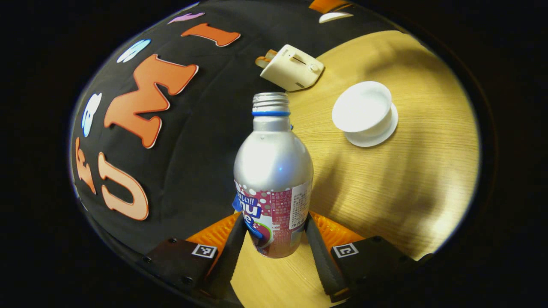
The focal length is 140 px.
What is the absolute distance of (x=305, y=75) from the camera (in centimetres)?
29.3

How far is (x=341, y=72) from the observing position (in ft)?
0.779

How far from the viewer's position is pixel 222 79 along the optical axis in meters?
0.362

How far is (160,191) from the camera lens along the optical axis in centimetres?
31.8

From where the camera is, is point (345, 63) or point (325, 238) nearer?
point (325, 238)

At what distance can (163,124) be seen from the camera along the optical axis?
0.296 m

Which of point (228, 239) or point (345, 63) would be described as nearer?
point (228, 239)

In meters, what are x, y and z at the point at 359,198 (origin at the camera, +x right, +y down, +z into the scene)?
(0.100, 0.055, 0.129)

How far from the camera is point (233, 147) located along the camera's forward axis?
431 mm

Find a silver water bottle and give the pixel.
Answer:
(273, 162)

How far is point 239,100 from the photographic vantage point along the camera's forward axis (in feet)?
1.344

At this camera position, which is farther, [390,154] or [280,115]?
[390,154]

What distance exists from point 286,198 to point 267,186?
0.017 metres

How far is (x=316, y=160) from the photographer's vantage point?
22.1cm

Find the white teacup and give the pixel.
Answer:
(364,111)

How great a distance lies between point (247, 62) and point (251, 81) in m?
0.102

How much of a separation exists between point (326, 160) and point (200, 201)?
0.425m

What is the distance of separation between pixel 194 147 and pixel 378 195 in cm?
44.1

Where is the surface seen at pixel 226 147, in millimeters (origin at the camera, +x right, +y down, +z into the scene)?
(-151, -33, 419)
